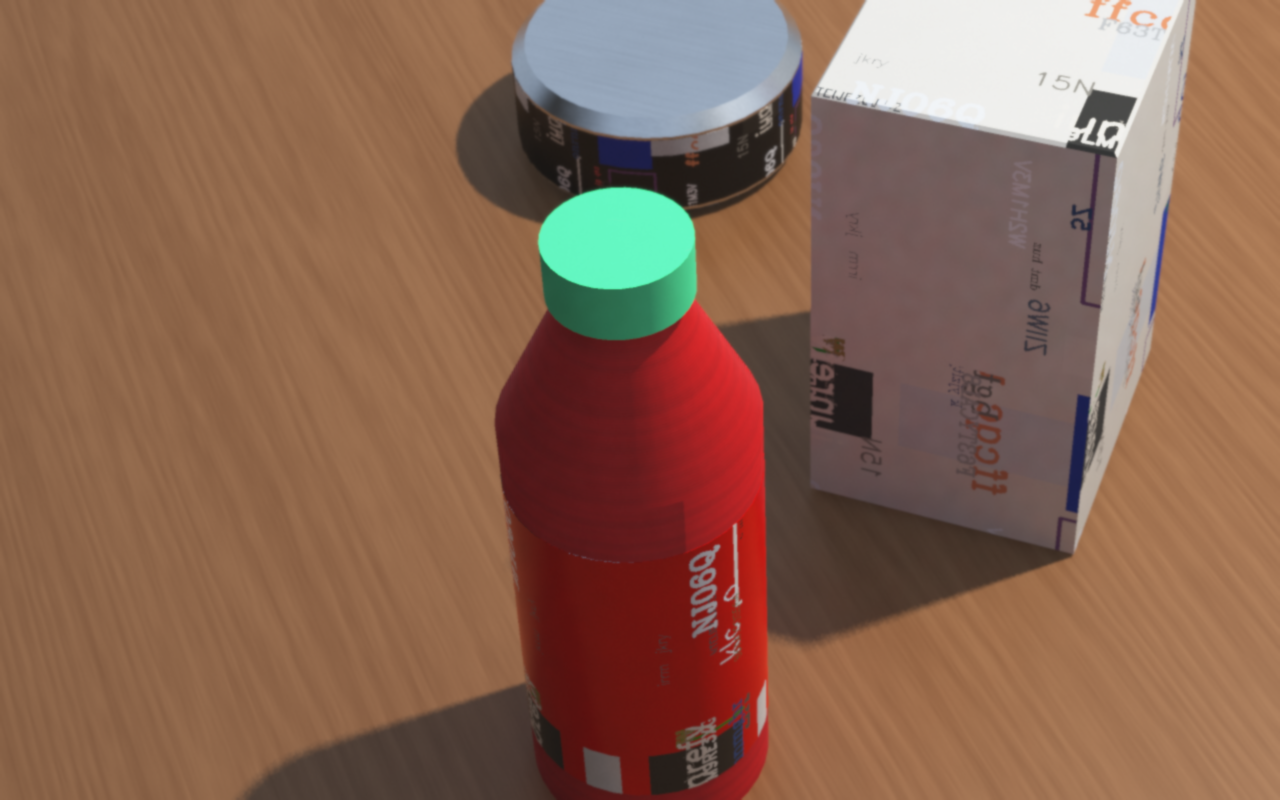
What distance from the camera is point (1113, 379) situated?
61.2 cm

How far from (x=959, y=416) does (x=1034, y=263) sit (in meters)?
0.055

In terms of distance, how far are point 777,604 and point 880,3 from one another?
148 millimetres

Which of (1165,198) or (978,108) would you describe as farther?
(1165,198)

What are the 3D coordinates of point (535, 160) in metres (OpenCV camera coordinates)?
(-0.031, -0.070, 0.730)

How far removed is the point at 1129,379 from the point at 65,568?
0.277m

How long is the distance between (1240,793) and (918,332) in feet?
0.422

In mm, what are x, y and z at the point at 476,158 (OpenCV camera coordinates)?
(-49, -72, 745)

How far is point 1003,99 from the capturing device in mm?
547

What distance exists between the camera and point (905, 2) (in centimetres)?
57.5

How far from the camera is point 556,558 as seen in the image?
1.663 ft

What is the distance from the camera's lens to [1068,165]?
1.765ft

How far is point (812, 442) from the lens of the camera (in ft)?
2.059

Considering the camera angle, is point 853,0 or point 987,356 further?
point 853,0

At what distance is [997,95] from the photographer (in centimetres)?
54.8

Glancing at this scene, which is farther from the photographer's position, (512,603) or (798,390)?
(798,390)

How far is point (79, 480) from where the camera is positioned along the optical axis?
25.77 inches
